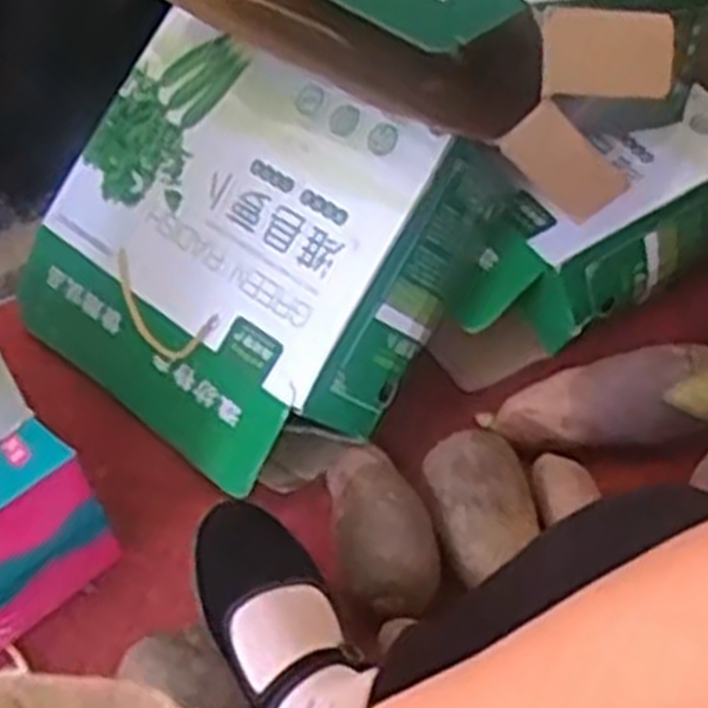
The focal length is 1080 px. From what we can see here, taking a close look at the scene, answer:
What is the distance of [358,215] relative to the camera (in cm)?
87.3

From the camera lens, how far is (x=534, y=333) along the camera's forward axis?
985 mm

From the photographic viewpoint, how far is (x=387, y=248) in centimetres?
86.1

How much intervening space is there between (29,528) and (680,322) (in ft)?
1.980

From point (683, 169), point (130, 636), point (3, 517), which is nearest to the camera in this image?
point (3, 517)

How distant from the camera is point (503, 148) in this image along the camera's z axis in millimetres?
823

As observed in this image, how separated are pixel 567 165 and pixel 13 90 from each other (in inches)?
24.61

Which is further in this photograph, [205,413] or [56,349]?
[56,349]

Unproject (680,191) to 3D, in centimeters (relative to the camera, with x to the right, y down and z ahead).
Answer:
(30.0, -14.9, 96.8)

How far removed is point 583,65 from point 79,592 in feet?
1.851

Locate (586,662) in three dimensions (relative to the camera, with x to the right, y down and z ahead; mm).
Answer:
(65, 86, 297)

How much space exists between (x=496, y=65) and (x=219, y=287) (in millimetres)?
310

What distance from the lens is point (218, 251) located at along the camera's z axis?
0.942 meters

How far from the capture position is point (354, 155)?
2.916ft

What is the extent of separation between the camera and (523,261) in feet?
3.079

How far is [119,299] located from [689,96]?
0.573 metres

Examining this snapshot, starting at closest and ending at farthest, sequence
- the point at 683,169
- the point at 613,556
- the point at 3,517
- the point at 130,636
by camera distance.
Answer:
the point at 613,556
the point at 3,517
the point at 130,636
the point at 683,169

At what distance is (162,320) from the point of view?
0.958 meters

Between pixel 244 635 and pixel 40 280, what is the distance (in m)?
0.482

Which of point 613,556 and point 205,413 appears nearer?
point 613,556

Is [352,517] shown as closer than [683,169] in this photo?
Yes

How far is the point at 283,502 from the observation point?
3.049 feet

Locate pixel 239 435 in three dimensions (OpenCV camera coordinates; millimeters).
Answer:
(-95, 68, 907)
